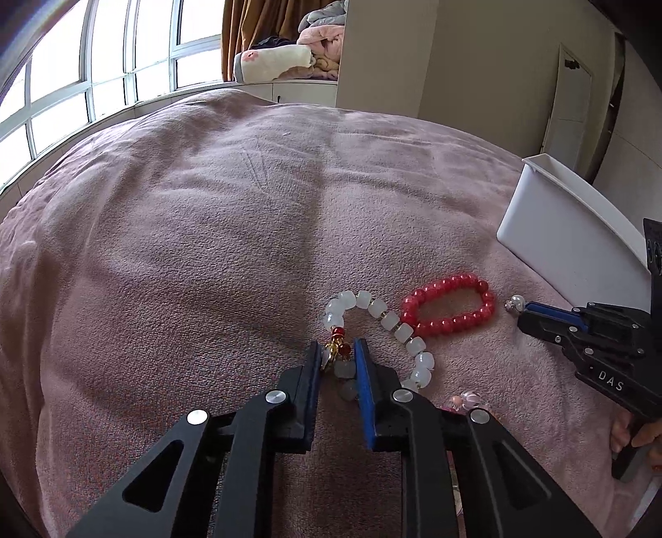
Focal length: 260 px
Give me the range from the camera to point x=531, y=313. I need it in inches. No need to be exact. 5 in
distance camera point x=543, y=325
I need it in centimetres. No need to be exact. 13 cm
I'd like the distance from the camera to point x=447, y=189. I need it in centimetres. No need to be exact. 27 cm
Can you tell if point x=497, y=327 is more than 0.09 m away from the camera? yes
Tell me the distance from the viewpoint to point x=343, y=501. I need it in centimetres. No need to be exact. 8 cm
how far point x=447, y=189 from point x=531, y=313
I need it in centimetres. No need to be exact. 19 cm
